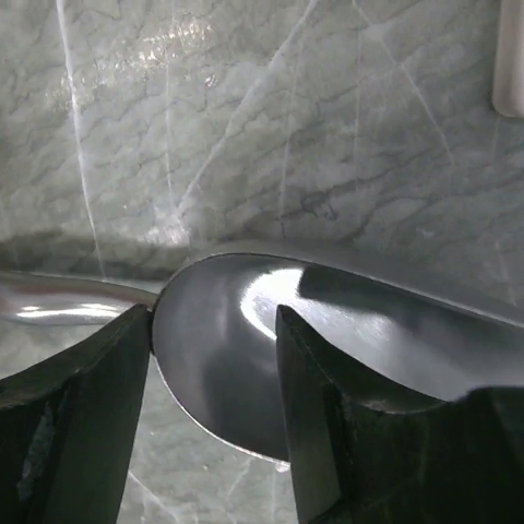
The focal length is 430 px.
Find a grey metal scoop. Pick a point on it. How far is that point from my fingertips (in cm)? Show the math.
Where the fingertips would meet: pixel (213, 313), depth: about 14.9 cm
Grey metal scoop: pixel (430, 333), depth: about 15.1 cm
Forward = object depth - fingertip depth = 15.1 - 14.9 = 0.2 cm
Right of the fingertips: about 7.7 cm
Down from the fingertips: about 0.8 cm
Straight-line distance = sqrt(forward^2 + right^2 + down^2) = sqrt(0.2^2 + 7.7^2 + 0.8^2) = 7.7 cm
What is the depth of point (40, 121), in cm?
15.5
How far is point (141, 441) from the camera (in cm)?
22.7
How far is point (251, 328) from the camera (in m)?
0.17
